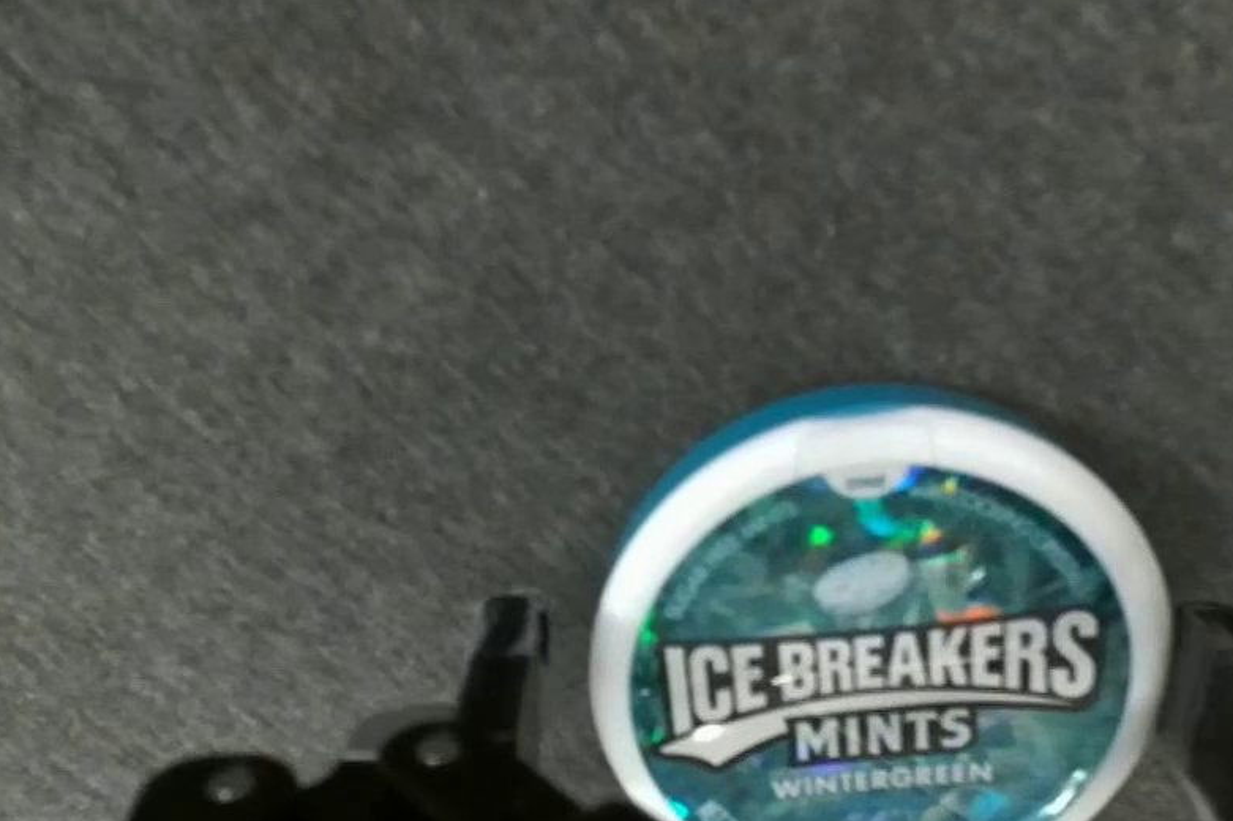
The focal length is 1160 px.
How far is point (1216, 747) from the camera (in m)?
0.148
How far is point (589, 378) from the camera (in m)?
0.157
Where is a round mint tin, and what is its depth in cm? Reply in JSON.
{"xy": [878, 663], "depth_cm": 15.6}
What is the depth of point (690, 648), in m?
0.155
